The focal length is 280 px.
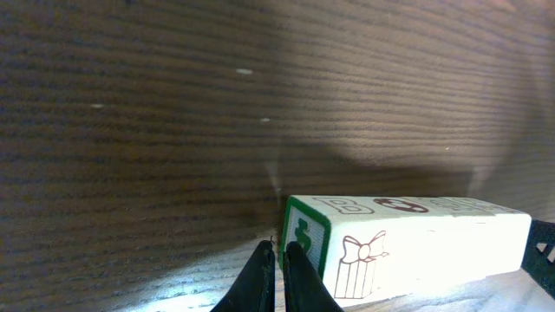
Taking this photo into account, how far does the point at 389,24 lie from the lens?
0.394ft

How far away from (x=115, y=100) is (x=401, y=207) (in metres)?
0.109

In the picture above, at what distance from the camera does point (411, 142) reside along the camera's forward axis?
136 mm

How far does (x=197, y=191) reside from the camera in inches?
3.66

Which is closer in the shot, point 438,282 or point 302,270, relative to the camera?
point 302,270

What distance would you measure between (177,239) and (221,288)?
2.6 centimetres

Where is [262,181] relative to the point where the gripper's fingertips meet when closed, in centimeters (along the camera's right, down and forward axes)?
(-0.5, -2.5, 0.8)

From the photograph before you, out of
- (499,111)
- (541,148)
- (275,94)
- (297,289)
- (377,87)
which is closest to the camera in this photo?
(297,289)

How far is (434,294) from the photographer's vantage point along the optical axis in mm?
164

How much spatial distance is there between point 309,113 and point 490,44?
0.123m

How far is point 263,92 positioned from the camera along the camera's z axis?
0.323 ft

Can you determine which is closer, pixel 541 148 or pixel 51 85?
pixel 51 85

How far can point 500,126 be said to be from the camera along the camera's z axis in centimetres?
17.0

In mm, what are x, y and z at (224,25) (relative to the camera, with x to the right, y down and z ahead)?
(-18, -42, 89)

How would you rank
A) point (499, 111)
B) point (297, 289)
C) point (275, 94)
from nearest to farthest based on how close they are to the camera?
point (297, 289) < point (275, 94) < point (499, 111)

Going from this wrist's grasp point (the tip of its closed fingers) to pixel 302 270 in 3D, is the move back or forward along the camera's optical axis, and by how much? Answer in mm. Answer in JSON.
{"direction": "back", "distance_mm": 24}

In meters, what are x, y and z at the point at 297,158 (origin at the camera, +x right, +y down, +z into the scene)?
(0.007, 0.000, 0.109)

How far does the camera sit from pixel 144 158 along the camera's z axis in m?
0.084

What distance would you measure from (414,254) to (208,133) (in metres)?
0.085

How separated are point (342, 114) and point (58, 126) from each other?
9.4cm

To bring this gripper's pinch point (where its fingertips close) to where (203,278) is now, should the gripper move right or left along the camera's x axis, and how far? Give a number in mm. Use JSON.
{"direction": "left", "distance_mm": 26}

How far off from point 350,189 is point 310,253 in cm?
4.0

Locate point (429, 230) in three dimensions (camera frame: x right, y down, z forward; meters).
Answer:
(0.056, 0.028, 0.104)

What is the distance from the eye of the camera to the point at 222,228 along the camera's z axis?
0.099 metres

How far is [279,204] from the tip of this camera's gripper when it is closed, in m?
0.020

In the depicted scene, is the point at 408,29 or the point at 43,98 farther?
the point at 408,29

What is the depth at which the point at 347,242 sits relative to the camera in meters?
0.090
